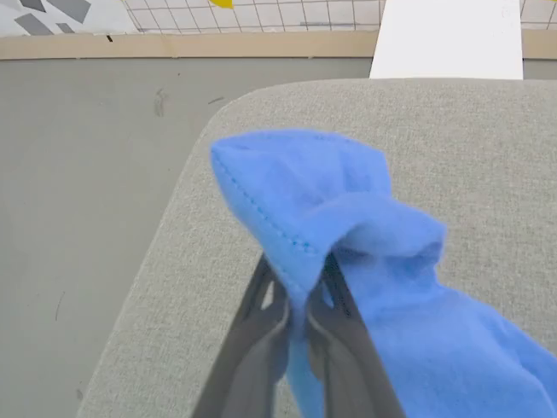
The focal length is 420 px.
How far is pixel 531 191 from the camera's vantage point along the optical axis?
0.270 meters

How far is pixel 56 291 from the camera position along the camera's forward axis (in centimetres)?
79.1

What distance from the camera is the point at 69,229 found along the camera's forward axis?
0.866 meters

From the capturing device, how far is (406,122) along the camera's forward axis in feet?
1.101

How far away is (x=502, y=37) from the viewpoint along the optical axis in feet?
2.192

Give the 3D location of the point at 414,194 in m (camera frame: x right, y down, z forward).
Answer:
(0.093, -0.010, 0.289)

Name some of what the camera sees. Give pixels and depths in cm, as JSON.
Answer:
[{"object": "grey padded table", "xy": [505, 173], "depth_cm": 28.3}]

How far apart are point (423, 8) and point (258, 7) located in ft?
1.114

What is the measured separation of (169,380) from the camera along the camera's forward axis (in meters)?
0.257

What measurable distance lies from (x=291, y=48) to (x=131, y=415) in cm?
87.7

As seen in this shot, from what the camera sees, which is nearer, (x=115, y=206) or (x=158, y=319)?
(x=158, y=319)

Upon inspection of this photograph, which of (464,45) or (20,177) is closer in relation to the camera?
(464,45)

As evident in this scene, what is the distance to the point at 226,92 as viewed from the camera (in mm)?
970

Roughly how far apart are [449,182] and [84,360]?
666mm

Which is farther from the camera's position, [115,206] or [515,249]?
[115,206]

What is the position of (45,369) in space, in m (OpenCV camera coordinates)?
(-0.404, 0.279, 0.708)

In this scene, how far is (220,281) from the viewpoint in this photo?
28.9 cm

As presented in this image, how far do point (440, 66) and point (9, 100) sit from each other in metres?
1.149
